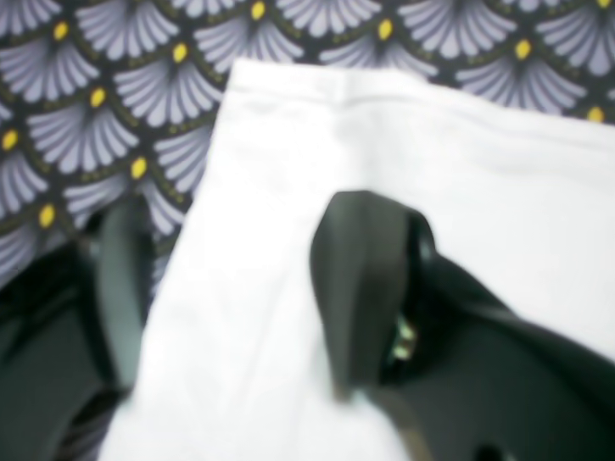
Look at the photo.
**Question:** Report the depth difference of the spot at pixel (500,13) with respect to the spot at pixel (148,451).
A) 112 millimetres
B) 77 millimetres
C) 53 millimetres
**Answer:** C

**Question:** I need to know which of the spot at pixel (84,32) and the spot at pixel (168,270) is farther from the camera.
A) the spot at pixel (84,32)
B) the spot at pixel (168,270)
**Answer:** A

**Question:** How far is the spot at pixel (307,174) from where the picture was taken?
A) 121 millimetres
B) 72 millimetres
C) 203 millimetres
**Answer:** A

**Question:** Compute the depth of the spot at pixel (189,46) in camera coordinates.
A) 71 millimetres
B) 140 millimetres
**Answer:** B

